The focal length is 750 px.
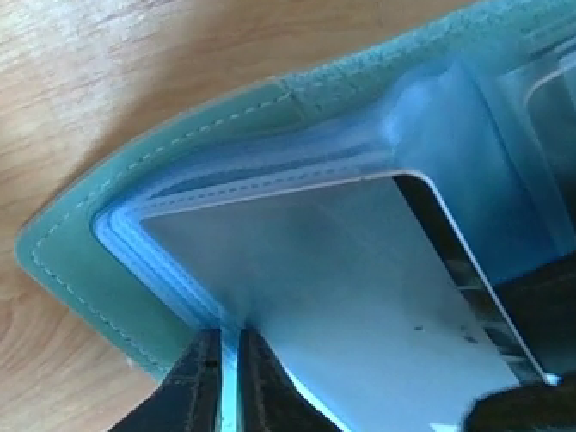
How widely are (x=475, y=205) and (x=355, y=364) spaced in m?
0.043

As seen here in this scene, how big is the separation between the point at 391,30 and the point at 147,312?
0.071 meters

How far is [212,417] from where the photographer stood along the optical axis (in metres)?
0.103

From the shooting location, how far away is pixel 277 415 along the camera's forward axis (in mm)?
97

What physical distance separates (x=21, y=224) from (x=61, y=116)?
20mm

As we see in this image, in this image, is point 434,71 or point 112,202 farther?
point 112,202

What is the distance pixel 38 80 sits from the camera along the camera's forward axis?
11.7 cm

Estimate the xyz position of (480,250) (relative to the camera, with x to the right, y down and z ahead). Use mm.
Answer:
(26, 5, 105)

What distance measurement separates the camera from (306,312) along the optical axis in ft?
0.413

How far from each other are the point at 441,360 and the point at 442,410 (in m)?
0.016

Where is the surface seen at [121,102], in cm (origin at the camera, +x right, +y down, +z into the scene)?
(-2.8, -1.9, 12.5)

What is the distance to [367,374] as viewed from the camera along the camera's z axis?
0.134 m

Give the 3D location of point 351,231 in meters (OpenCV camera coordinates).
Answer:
(0.009, 0.002, 0.106)

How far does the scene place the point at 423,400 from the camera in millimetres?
133

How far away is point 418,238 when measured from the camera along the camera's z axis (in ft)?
0.337

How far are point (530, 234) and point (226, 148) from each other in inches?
1.87

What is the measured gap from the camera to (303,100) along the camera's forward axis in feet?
0.366

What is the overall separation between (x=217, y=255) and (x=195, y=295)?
0.014 meters

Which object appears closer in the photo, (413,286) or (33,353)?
(413,286)

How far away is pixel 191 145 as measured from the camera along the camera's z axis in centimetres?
12.4
